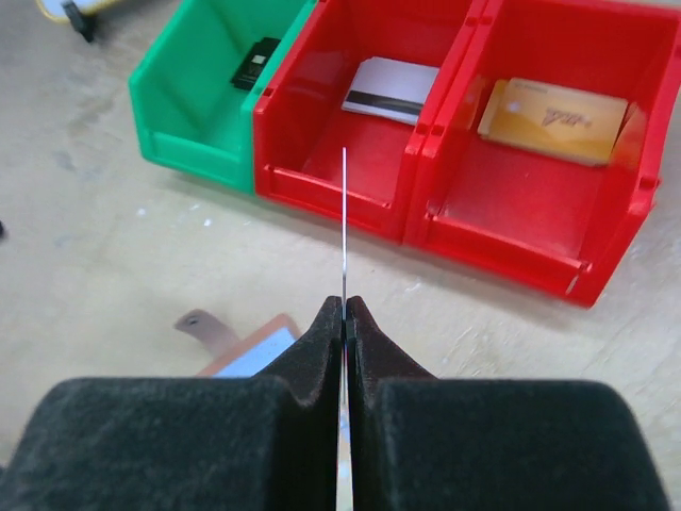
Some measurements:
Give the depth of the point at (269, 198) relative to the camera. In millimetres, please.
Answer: Approximately 314 mm.
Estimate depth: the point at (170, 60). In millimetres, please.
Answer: Approximately 339 mm.
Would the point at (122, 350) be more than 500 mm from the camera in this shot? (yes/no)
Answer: No.
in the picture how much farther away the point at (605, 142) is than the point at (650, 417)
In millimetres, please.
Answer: Approximately 53 mm.
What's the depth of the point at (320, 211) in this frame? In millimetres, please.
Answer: Approximately 297 mm.
